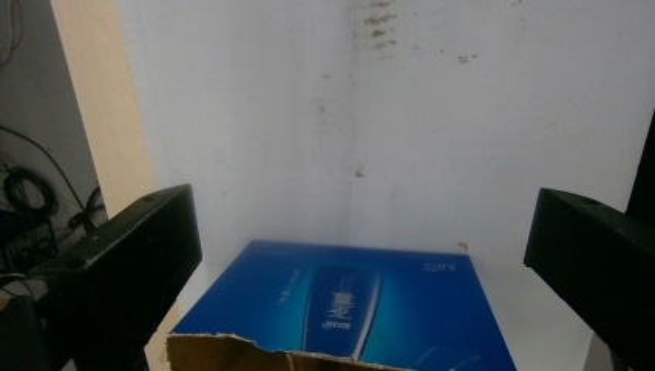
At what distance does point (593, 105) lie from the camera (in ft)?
0.972

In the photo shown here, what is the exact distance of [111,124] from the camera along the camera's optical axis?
0.402 metres

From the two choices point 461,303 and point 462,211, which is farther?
point 462,211

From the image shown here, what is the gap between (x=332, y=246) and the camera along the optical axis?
0.380 m

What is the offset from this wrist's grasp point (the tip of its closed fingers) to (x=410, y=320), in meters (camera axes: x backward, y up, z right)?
(-0.148, -0.098, 0.055)

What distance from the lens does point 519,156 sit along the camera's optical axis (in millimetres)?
320

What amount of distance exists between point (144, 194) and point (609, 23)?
507 millimetres

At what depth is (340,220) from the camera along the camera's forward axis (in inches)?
14.66

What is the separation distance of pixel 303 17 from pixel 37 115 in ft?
4.346

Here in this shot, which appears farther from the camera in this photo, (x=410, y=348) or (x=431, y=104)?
(x=431, y=104)

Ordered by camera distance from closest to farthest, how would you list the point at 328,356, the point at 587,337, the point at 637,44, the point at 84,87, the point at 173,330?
the point at 328,356 < the point at 173,330 < the point at 637,44 < the point at 587,337 < the point at 84,87

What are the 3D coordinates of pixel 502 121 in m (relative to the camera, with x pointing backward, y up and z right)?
(-0.313, 0.060, 0.164)

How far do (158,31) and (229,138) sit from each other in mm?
126

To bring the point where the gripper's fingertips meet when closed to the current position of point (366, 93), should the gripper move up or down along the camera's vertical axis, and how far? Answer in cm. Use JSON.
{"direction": "up", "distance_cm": 9.7}

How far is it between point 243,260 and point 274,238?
52mm

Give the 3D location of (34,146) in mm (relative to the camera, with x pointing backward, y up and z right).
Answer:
(-1216, 146, -1072)

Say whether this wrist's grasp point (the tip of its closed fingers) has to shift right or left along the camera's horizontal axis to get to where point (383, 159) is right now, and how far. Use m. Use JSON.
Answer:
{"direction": "right", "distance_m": 0.047}

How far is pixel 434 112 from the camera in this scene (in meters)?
0.320

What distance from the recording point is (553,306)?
0.364 metres

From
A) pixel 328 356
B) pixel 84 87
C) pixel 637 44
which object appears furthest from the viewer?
pixel 84 87

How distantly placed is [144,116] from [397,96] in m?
0.276

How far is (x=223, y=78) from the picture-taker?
0.343 metres

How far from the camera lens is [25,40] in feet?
3.577

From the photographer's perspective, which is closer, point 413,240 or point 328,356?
point 328,356

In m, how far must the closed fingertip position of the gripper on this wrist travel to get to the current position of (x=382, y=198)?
0.247

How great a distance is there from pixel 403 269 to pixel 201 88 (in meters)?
0.278

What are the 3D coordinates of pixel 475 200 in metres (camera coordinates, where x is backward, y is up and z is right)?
(-0.341, -0.014, 0.150)
